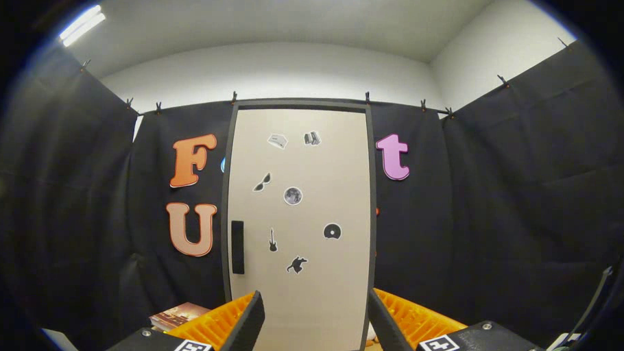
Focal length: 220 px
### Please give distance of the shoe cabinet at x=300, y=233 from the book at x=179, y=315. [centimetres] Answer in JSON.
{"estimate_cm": 69.1}

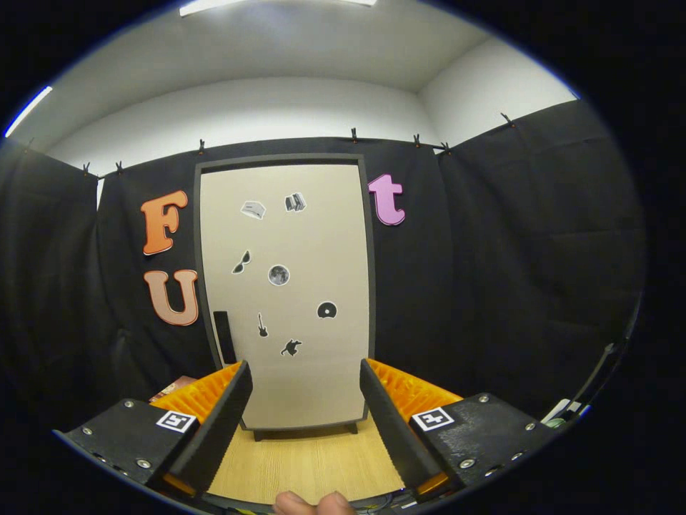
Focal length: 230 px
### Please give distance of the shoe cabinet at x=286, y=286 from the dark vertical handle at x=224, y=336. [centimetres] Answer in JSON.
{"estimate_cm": 21.0}

